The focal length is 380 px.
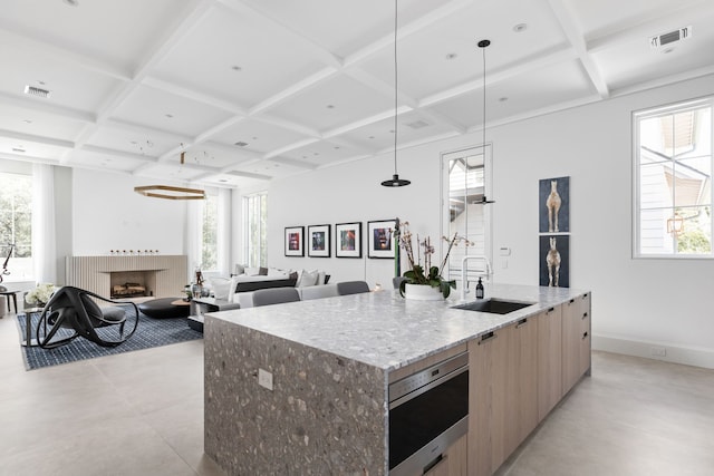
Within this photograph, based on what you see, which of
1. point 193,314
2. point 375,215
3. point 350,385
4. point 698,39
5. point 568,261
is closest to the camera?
point 350,385

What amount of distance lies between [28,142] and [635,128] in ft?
29.2

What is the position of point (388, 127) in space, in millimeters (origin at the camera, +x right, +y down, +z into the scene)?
(490, -1703, 5789)

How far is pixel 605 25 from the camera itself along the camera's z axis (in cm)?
326

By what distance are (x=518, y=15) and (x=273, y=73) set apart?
7.79 feet

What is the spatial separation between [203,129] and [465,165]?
4148 mm

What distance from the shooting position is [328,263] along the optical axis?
26.6 feet

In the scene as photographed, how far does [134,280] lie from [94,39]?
7.17 metres

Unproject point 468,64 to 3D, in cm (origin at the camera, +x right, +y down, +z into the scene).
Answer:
(114, -179, 385)

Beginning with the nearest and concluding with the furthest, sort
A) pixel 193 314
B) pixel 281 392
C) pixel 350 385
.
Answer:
1. pixel 350 385
2. pixel 281 392
3. pixel 193 314

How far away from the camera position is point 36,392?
319 centimetres

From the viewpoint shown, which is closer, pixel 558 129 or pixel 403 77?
pixel 403 77

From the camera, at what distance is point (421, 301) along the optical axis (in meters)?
2.74

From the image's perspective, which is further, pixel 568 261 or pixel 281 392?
pixel 568 261

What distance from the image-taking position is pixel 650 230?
4.33 metres

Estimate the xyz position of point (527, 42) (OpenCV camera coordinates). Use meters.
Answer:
(1.57, -1.80, 3.46)

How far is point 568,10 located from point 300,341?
10.9ft

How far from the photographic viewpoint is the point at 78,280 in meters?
8.06

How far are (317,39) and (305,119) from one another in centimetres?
214

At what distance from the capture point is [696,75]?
3.98 m

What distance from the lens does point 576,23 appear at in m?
3.22

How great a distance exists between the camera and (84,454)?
2256mm

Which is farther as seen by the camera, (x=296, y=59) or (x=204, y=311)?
(x=204, y=311)
